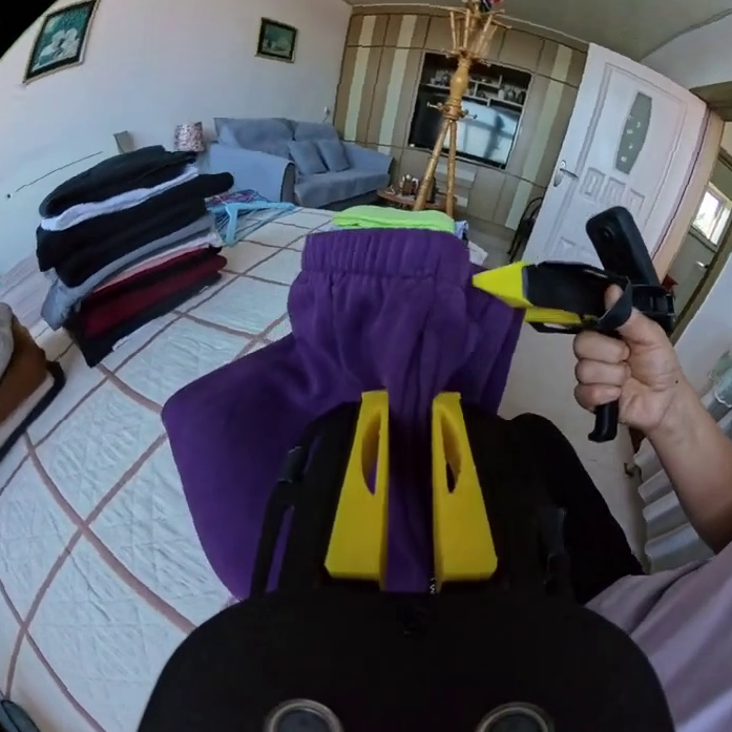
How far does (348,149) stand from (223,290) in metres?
4.057

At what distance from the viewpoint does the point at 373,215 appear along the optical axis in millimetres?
965

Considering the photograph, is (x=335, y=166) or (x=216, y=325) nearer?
(x=216, y=325)

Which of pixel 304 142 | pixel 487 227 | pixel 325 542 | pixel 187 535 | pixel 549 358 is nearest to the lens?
pixel 325 542

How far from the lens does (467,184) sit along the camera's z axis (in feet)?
12.172

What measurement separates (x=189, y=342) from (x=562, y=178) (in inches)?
110.59

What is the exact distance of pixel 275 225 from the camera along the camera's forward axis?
3.590 feet

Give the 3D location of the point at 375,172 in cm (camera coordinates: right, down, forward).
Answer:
(6.9, -264.0, 357.5)

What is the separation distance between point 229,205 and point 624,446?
2.403 meters

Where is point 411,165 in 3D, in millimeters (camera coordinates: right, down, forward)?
(591, -3000, 3816)

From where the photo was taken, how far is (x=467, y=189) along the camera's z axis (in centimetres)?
374.8

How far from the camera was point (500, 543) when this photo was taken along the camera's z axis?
5.9cm

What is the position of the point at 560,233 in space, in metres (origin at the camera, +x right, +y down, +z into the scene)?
(1.673, -1.225, 2.116)

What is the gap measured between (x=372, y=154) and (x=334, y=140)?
56.6 centimetres

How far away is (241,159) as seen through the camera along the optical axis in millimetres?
2034

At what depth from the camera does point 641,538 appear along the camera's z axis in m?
0.818

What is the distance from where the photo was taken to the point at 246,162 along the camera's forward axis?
2.035 metres

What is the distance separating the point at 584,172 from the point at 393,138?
297.0cm

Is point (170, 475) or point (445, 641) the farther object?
point (170, 475)

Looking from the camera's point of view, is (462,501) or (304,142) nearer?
(462,501)

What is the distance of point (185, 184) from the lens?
484mm

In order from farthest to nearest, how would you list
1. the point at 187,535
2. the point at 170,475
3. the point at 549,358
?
the point at 549,358, the point at 170,475, the point at 187,535

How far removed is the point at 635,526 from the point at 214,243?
1.956m
